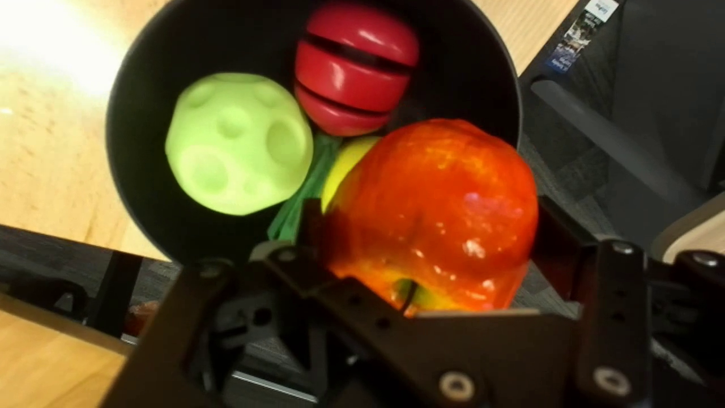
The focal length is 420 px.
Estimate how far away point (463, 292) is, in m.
0.128
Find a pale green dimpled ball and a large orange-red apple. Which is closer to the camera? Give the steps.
Pale green dimpled ball: pixel (240, 134), depth ≈ 19.3 cm
Large orange-red apple: pixel (429, 221), depth ≈ 12.7 cm
Comparison: 12.7 < 19.3
Answer: large orange-red apple
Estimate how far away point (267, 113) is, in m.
0.198
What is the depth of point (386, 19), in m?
0.190
